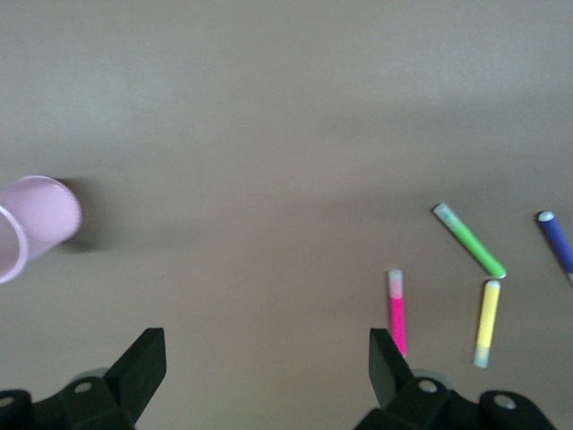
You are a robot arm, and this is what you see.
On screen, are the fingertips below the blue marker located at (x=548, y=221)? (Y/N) Y
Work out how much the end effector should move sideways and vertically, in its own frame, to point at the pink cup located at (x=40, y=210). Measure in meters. 0.240 m left, 0.054 m up
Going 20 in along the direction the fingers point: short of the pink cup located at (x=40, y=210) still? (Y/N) N
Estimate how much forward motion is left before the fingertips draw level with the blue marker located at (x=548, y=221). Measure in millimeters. approximately 259 mm
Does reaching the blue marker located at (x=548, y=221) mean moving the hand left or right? right
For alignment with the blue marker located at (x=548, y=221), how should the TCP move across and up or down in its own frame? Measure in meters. 0.326 m right, 0.036 m up
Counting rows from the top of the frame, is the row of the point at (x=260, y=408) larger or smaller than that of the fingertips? larger
